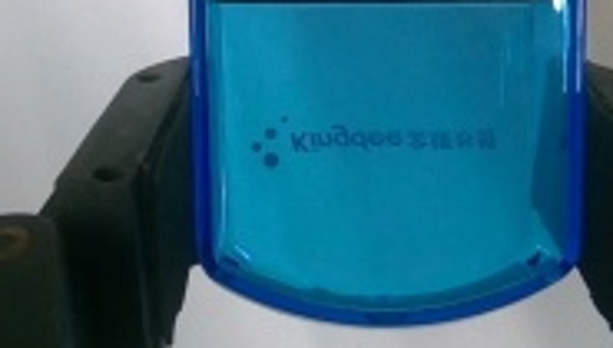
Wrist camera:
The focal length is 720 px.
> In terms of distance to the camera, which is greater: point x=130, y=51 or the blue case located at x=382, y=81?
Looks like point x=130, y=51.
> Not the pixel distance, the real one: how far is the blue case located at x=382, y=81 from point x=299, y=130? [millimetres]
approx 12 mm
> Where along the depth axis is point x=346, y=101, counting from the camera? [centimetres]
Maybe 8.8 cm.
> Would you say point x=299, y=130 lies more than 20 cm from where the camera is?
No
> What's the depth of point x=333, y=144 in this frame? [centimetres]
The depth is 8.9 cm.
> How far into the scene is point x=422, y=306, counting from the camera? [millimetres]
About 92 mm.
